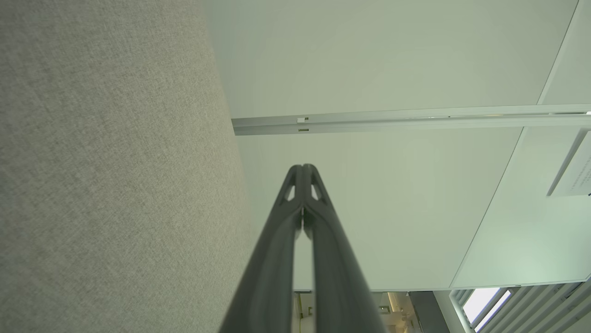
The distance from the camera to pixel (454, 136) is 30.1 in.
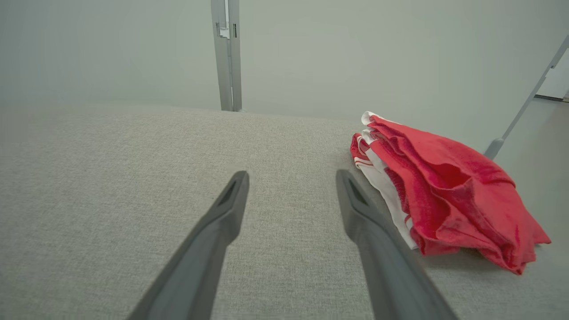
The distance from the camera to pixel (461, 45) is 23.6 in.
